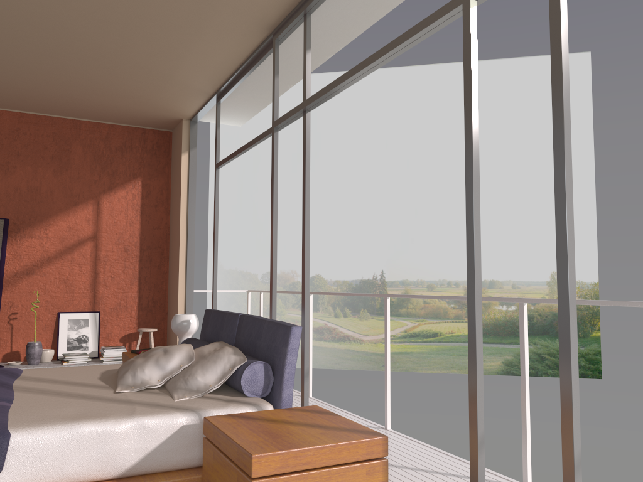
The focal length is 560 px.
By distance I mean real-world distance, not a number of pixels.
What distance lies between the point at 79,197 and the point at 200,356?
4.34 metres

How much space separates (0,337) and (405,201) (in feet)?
60.4

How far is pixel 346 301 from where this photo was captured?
23.2 m

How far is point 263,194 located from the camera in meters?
24.4

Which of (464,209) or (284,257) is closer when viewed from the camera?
(464,209)

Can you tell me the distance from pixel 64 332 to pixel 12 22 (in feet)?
11.7

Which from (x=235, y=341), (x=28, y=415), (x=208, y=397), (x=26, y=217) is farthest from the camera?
(x=26, y=217)

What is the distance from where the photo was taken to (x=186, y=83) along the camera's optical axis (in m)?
5.58

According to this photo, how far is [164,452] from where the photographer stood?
2.47 m

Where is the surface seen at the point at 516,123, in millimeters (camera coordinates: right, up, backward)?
(7813, 4718, -22315)

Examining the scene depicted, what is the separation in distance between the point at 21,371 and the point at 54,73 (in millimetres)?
3027

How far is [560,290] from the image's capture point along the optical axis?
195 cm

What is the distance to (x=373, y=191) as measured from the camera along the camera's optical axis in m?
23.4

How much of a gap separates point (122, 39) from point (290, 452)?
3.85 meters

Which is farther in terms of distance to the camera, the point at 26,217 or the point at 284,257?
the point at 284,257

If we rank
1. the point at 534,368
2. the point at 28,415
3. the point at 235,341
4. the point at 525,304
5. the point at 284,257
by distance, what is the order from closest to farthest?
1. the point at 28,415
2. the point at 525,304
3. the point at 235,341
4. the point at 534,368
5. the point at 284,257

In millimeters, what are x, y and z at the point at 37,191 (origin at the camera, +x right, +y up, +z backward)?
(-3322, 576, -6511)

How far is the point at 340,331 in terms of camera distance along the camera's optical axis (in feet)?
76.1

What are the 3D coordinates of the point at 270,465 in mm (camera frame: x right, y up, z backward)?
(-179, -786, -1945)

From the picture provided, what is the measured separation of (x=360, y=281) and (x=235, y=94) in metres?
17.8

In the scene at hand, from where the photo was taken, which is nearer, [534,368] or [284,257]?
[534,368]

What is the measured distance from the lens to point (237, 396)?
2902mm

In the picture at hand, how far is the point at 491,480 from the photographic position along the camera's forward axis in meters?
3.09
